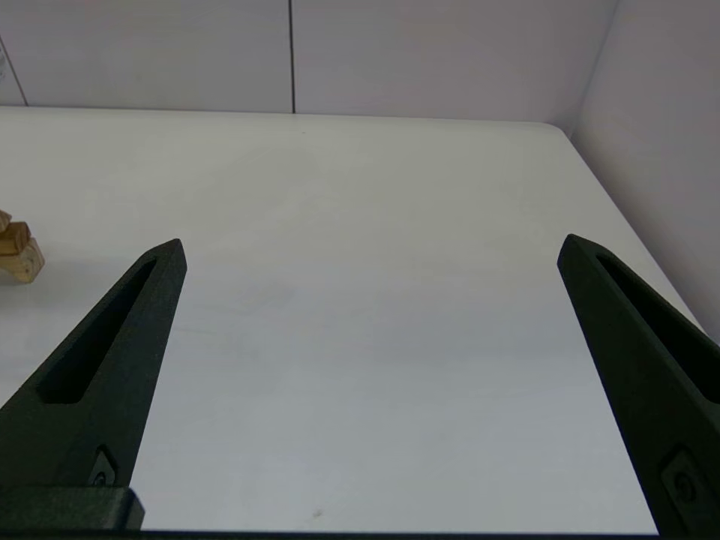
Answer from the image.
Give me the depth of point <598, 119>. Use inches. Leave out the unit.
23.7
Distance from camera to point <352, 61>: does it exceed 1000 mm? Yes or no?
No
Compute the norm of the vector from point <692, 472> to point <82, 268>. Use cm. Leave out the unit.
43.5
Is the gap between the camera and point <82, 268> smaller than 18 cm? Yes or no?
No
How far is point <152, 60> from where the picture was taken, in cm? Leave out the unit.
58.4
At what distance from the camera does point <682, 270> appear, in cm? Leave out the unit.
44.9
